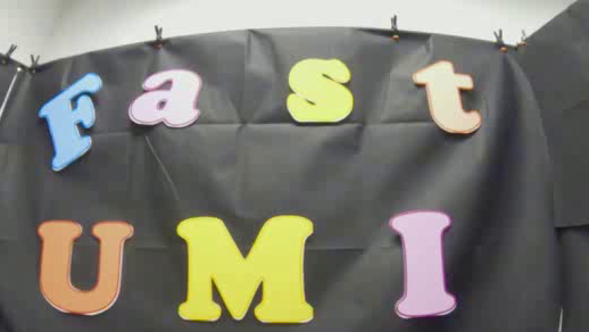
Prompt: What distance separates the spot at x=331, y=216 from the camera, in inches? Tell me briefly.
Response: Relative to the camera, the spot at x=331, y=216 sits at a depth of 33 in.

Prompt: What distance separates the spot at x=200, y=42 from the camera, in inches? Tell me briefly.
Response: Relative to the camera, the spot at x=200, y=42 sits at a depth of 42 in.

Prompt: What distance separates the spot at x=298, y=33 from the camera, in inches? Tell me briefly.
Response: Relative to the camera, the spot at x=298, y=33 sits at a depth of 41 in.

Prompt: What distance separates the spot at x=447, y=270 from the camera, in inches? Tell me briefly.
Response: Relative to the camera, the spot at x=447, y=270 sits at a depth of 30 in.

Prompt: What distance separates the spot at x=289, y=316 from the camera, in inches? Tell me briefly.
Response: Relative to the camera, the spot at x=289, y=316 sits at a depth of 30 in.

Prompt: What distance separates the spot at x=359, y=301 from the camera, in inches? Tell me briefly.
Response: Relative to the camera, the spot at x=359, y=301 sits at a depth of 30 in.

